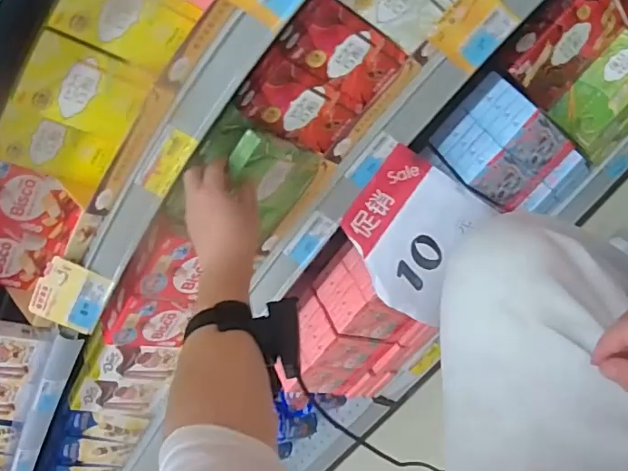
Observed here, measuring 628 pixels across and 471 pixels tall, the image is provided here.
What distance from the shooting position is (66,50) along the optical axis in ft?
1.685

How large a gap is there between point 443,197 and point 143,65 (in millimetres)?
429

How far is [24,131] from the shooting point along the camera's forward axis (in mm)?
561

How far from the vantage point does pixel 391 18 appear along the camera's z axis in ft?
2.037

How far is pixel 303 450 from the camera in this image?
1193 millimetres

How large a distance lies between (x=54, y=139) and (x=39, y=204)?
0.121m

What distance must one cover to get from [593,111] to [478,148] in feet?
0.713

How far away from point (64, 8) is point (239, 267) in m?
0.326

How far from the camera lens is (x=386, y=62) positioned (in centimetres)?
66.5

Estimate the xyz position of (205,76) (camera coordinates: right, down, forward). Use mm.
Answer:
(-119, -167, 570)

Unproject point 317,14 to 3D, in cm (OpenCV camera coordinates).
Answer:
(-0.5, -24.8, 59.5)

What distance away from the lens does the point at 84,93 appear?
55.1 cm

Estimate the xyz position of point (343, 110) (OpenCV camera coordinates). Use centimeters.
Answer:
(3.3, -15.7, 69.2)

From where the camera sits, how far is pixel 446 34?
64.4 centimetres

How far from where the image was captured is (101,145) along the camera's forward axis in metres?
0.630

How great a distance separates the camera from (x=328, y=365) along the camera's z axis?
3.079 feet
